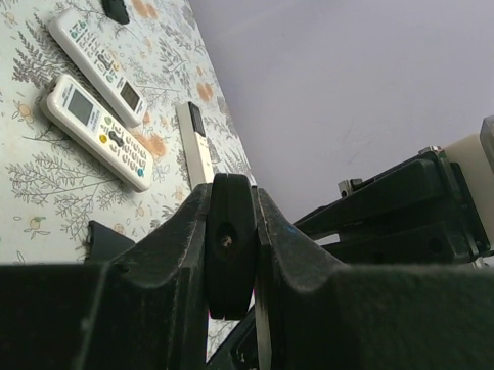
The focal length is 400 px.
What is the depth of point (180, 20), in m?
0.754
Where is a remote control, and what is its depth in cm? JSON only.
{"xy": [73, 109], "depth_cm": 33.6}
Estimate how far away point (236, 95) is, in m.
0.861
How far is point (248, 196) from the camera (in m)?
0.104
